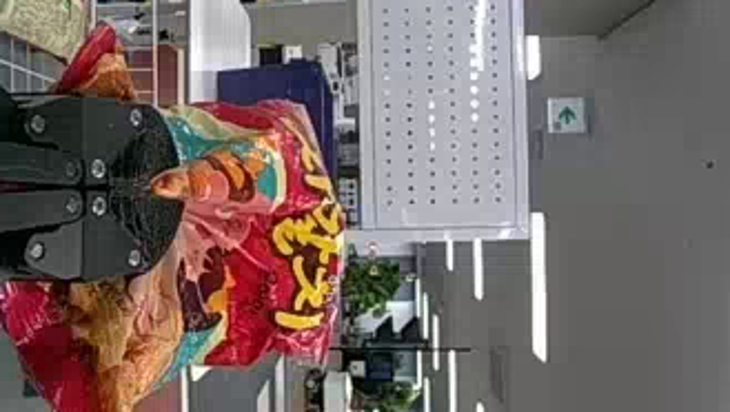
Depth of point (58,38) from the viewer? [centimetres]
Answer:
46.8 cm
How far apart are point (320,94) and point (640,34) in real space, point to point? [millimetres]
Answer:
2054 mm
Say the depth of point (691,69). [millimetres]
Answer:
2177 mm
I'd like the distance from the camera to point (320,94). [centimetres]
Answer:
140.7 cm
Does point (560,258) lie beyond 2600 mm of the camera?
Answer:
yes
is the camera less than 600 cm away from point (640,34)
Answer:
yes
